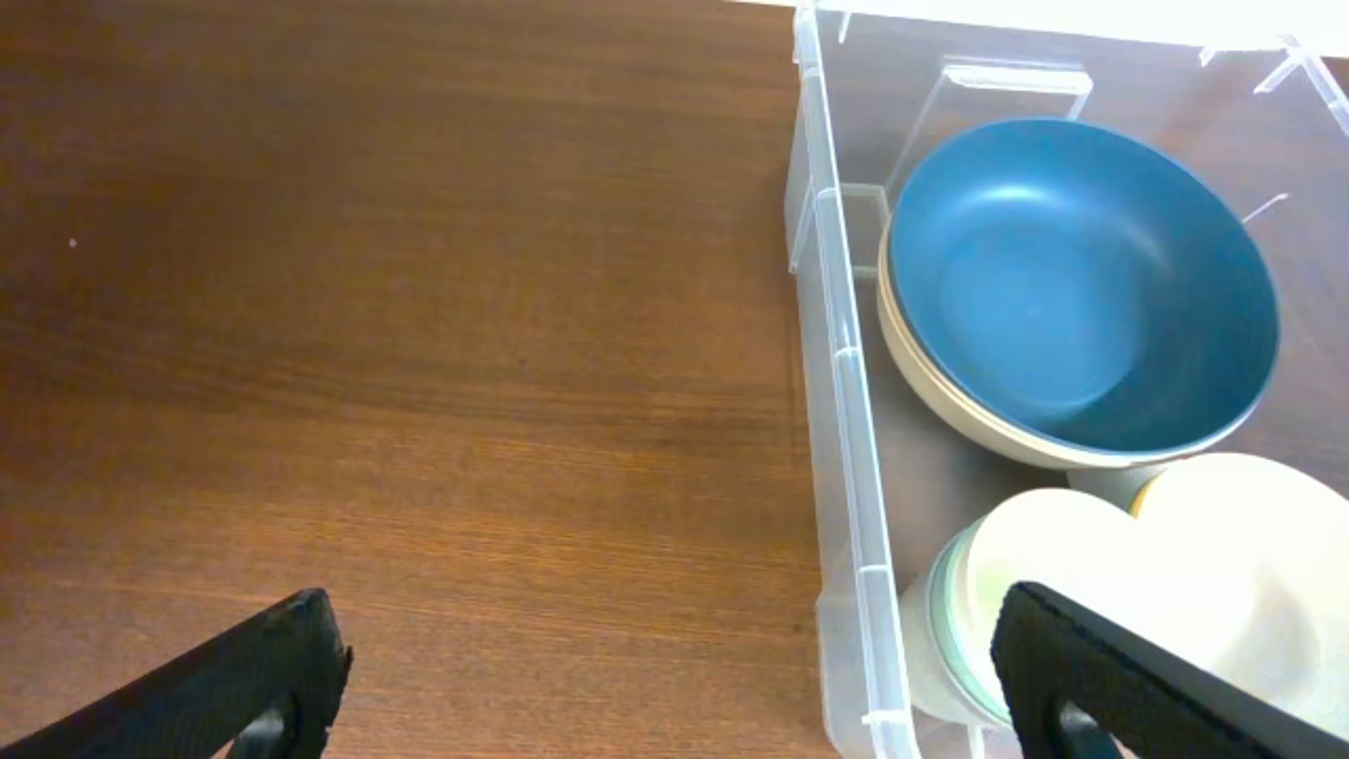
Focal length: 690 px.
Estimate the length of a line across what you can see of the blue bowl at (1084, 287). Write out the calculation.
Real span ≈ 19.7 cm
Edge pixels: (901, 196), (1267, 379)
Apparent span = √((1267 − 901)² + (379 − 196)²) = 409 px
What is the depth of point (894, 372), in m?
0.409
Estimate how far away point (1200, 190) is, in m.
0.381
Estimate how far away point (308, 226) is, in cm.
43.7
